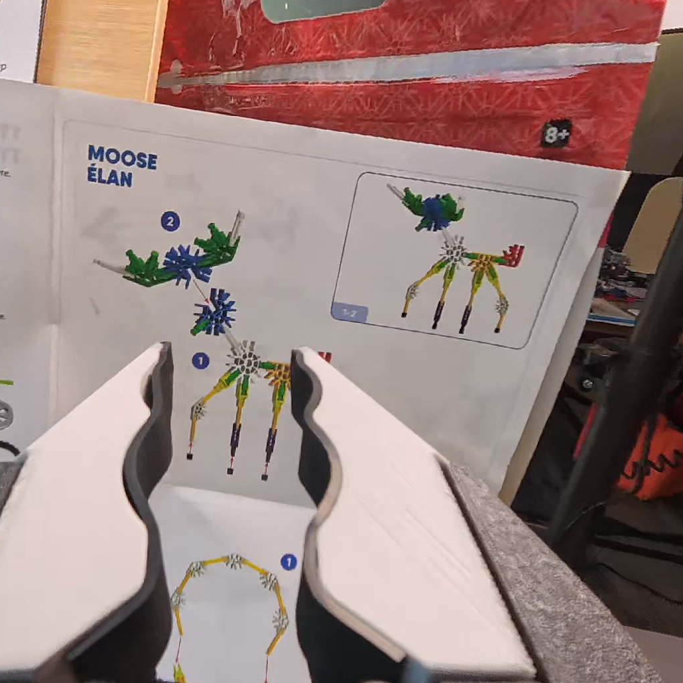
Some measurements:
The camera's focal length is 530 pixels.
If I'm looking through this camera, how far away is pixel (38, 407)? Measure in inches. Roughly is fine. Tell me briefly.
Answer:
Around 7 inches.
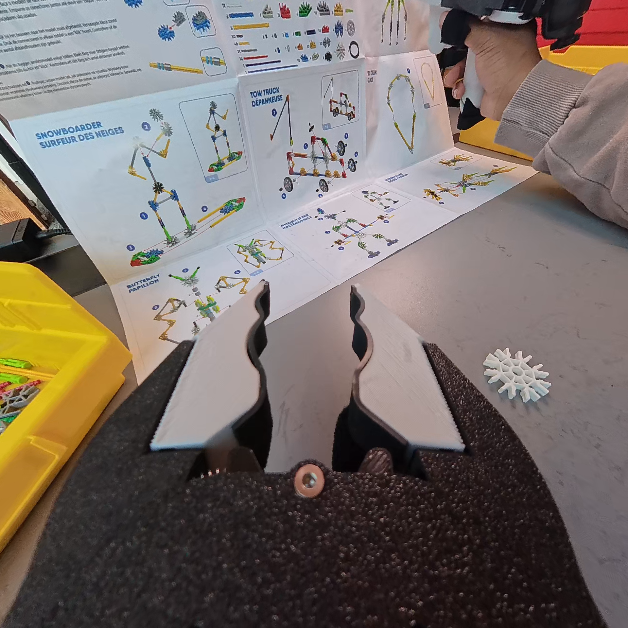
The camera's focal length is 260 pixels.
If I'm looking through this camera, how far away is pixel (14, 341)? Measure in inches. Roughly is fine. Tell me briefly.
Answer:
Around 8 inches.
